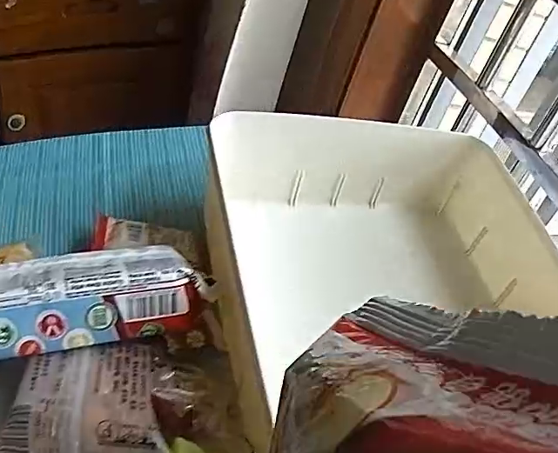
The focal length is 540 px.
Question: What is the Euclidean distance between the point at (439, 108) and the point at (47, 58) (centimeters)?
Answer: 62.8 cm.

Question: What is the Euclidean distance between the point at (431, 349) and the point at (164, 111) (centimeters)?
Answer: 95.7 cm.

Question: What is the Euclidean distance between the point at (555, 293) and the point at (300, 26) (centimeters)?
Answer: 56.0 cm.

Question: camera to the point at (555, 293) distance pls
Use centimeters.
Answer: 35.7 cm.

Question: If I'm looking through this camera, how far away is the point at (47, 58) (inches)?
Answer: 32.2 in.

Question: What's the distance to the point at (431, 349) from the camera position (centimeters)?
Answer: 7.8 cm.

